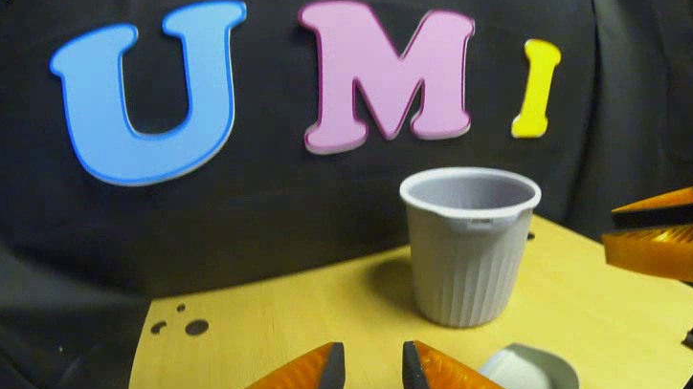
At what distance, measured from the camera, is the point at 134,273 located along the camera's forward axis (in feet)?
1.347

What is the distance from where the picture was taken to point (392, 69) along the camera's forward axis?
16.74 inches

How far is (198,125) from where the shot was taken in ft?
1.164

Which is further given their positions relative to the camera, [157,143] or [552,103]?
[552,103]

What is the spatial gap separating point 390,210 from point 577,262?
447mm

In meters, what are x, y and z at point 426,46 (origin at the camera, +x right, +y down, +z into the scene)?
(0.124, -0.273, 0.428)

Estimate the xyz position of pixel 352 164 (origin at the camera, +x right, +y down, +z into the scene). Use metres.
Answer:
(0.009, -0.052, 0.473)

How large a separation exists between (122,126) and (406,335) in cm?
53.7

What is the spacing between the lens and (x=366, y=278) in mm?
573

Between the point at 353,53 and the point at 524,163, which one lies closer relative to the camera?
the point at 353,53

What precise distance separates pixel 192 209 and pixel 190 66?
23.1 centimetres

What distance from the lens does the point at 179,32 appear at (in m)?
0.297

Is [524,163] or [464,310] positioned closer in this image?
[464,310]

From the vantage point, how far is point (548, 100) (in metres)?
0.569

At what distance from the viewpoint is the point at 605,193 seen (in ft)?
2.155

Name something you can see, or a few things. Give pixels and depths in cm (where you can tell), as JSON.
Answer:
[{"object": "wooden desktop", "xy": [252, 318], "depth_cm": 48.7}, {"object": "dustpan", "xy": [534, 379]}, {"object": "garbage bin", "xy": [469, 255]}]

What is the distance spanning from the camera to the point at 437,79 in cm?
45.7
